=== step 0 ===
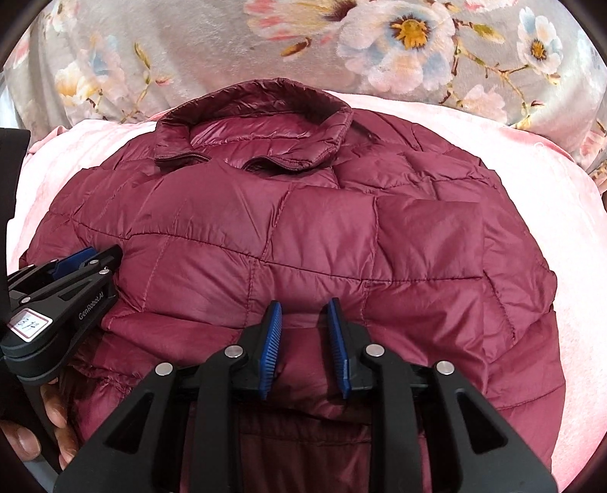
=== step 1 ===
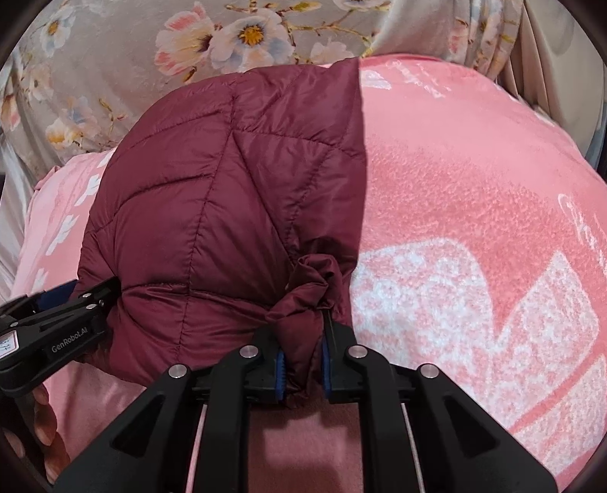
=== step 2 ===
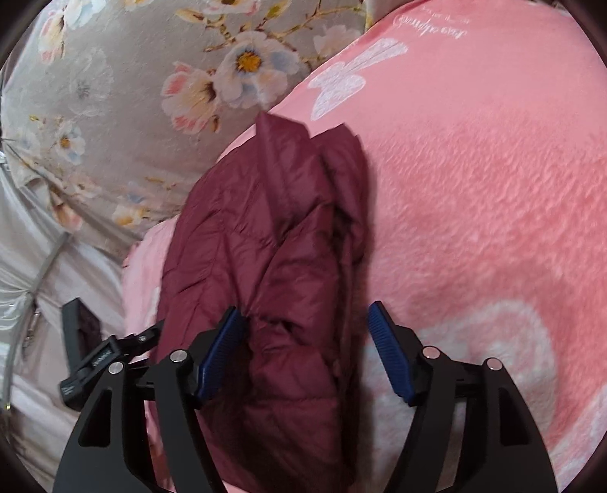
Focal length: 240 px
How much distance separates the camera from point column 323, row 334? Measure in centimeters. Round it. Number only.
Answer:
10
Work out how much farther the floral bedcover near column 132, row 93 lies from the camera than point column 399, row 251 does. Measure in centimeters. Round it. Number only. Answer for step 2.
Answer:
26
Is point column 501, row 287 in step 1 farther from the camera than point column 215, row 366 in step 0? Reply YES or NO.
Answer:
YES.
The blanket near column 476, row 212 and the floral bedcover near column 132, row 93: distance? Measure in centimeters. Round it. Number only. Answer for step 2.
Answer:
71
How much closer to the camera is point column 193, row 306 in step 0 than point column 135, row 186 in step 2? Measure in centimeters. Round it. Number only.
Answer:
52
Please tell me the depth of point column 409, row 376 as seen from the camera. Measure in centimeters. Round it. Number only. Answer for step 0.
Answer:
6
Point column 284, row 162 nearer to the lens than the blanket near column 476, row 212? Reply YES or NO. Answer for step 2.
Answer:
NO.
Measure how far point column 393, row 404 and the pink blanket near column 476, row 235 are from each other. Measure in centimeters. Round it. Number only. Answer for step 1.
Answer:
14
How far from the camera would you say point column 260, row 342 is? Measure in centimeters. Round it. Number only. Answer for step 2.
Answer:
11
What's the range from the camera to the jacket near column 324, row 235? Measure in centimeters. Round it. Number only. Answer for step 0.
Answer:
13
